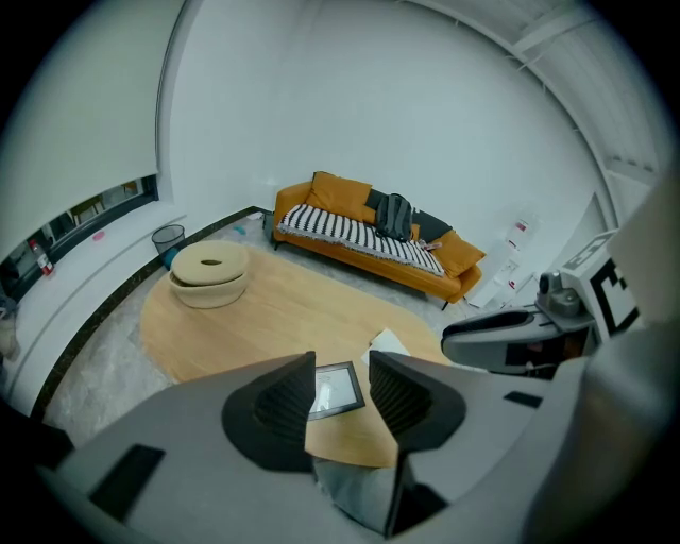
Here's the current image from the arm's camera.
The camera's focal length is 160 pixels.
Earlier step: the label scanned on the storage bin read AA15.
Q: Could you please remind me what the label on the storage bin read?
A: The label on the storage bin read AA15.
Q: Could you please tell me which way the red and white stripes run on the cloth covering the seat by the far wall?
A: The stripes are black and white.
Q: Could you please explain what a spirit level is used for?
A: A spirit level is used to check whether a surface is perfectly horizontal or vertical.
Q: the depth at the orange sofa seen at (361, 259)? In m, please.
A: 1.15
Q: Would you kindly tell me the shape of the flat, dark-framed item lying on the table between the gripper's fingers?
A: Rectangular.
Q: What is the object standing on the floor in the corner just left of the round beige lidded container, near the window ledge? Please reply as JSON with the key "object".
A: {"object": "wastebasket"}
